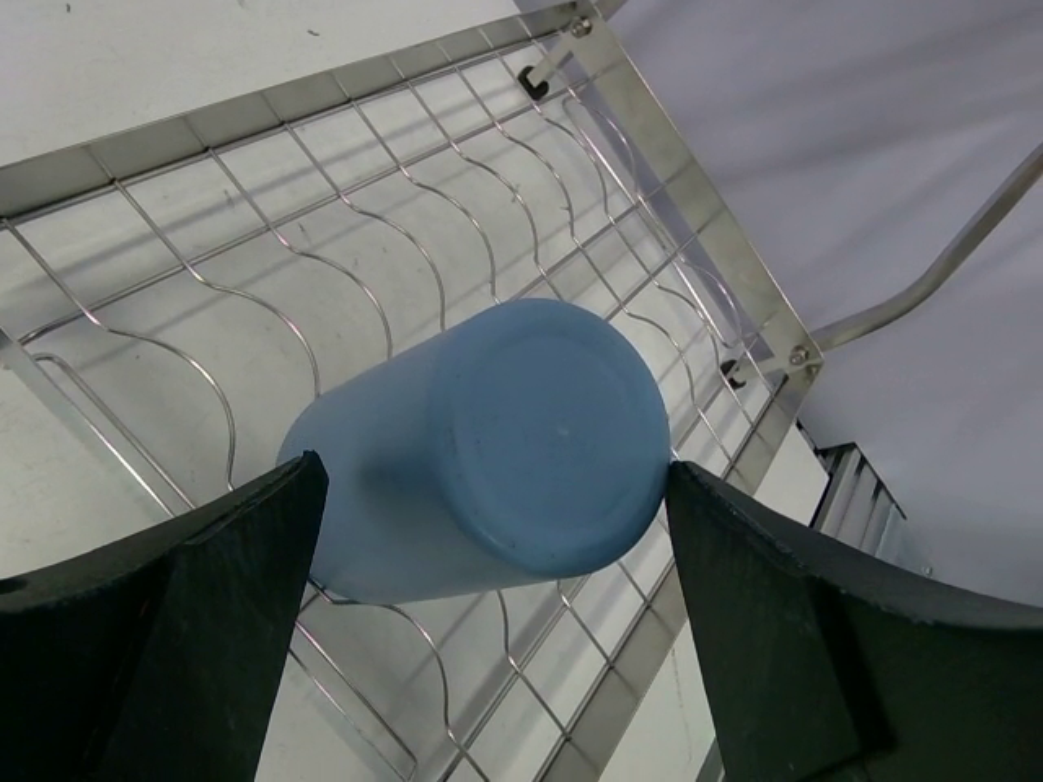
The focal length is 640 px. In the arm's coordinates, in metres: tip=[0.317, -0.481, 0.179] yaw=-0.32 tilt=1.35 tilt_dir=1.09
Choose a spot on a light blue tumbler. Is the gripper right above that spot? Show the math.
Light blue tumbler: at (489, 442)
Going straight down, the gripper lands at: (493, 470)
Offset right in the image ≈ -0.016 m
Offset up in the image ≈ -0.002 m
Image right, in the arm's axes = (cos(yaw), sin(yaw)) = (cos(-0.32), sin(-0.32)) = (0.949, -0.315)
Image up, in the arm's axes = (-sin(yaw), cos(yaw)) = (0.315, 0.949)
Move = offset right · image right + offset up · image up = -0.016 · (0.949, -0.315) + (-0.002) · (0.315, 0.949) = (-0.016, 0.003) m
New position = tip + move = (0.317, -0.481) + (-0.016, 0.003) = (0.301, -0.478) m
Distance to move = √((-0.016)² + 0.003²) = 0.016 m
Lined up (within 0.02 m)? 0.016 < 0.02, so yes
